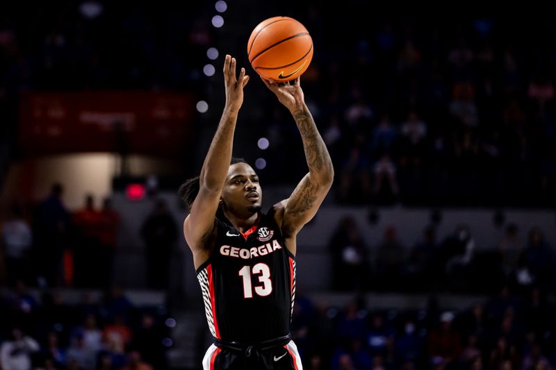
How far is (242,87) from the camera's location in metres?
5.59

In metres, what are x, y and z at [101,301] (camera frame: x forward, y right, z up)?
(14.80, -2.88, -1.90)

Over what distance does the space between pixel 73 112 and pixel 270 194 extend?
4.99 meters

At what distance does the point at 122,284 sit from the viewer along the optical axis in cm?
1645

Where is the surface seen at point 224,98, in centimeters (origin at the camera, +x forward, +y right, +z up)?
(1775, -105, 168)

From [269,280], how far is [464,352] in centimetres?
830

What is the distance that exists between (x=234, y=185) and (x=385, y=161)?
414 inches

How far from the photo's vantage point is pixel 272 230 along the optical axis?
6.10 m

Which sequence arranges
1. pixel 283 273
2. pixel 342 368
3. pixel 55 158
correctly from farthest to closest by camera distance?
1. pixel 55 158
2. pixel 342 368
3. pixel 283 273

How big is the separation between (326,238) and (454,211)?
93.3 inches

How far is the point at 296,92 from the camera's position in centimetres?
602

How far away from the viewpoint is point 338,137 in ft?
55.2

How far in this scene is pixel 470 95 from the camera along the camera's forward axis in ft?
58.5

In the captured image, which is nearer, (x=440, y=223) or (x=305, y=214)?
(x=305, y=214)

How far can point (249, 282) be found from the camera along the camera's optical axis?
586 cm

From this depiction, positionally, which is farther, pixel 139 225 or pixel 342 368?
pixel 139 225

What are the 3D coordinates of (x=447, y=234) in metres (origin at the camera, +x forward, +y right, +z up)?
(16.56, 3.08, -0.91)

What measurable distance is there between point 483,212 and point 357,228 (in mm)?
2339

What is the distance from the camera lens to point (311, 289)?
16281 mm

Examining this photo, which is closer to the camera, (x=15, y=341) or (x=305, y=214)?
(x=305, y=214)

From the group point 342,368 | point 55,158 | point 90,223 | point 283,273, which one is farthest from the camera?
point 55,158

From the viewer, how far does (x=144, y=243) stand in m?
16.5

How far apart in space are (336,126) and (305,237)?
7.09 ft
